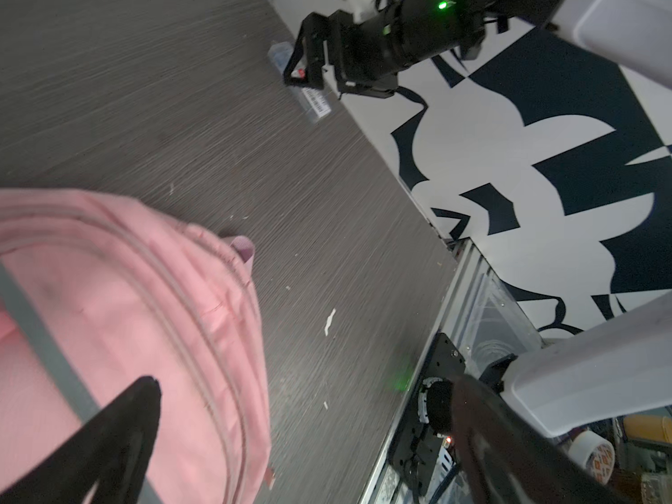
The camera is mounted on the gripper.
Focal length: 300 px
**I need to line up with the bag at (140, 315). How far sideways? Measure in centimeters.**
left 10.8 centimeters

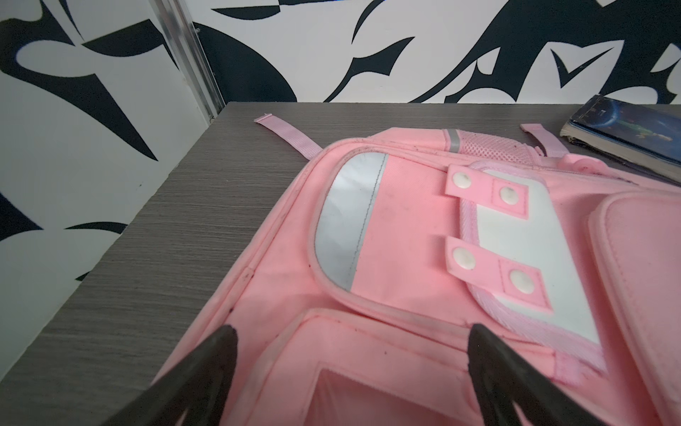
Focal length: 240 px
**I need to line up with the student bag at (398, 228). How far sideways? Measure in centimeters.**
right 3.6 centimeters

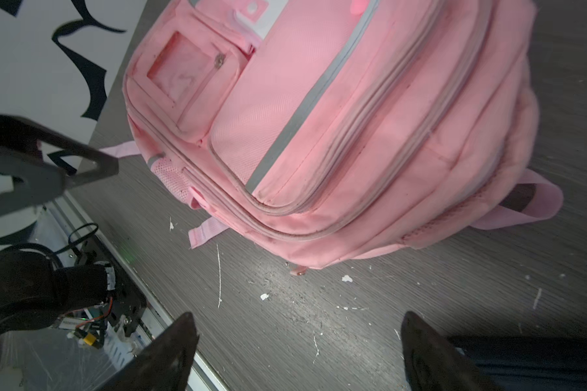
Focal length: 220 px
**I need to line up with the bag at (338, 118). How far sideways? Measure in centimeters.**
right 2.8 centimeters

